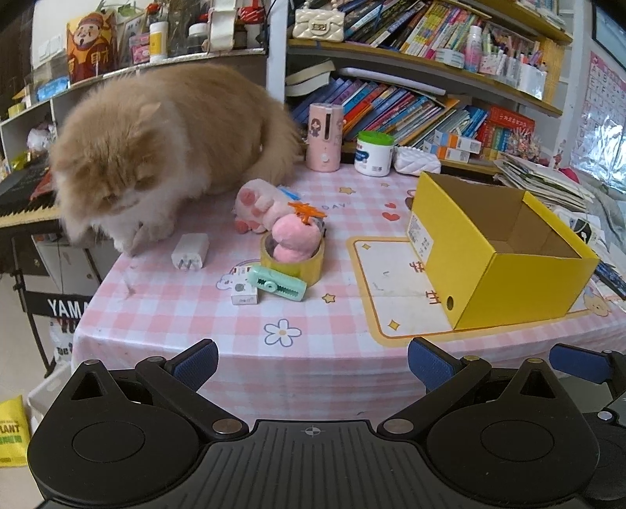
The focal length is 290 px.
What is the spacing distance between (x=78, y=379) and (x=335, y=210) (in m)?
0.513

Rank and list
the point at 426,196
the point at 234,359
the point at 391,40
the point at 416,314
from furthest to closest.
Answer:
the point at 391,40
the point at 426,196
the point at 416,314
the point at 234,359

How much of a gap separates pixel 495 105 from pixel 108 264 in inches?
64.19

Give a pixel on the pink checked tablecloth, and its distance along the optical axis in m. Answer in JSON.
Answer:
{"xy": [196, 313], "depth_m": 0.327}

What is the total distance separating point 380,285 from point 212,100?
1.304 feet

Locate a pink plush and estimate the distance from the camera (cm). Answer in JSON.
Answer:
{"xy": [294, 239], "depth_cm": 36.0}

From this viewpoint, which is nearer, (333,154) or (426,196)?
(426,196)

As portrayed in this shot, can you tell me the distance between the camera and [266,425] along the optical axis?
0.060 m

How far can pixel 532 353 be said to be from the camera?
0.332 metres

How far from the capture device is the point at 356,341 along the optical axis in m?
0.315

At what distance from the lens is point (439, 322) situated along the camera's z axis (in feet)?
1.121

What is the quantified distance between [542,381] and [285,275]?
0.989 feet

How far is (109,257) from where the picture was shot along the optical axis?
1.015 meters

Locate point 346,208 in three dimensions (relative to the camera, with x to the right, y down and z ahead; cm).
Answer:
(6.2, -11.9, 55.5)

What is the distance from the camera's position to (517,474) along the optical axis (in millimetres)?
36

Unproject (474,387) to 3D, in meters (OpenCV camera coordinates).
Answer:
(0.048, 0.035, 0.074)

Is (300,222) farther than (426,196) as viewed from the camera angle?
No

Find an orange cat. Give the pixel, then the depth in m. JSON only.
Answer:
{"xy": [157, 157], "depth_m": 0.262}

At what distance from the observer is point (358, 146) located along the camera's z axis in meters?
0.677

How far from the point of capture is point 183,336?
0.983 ft
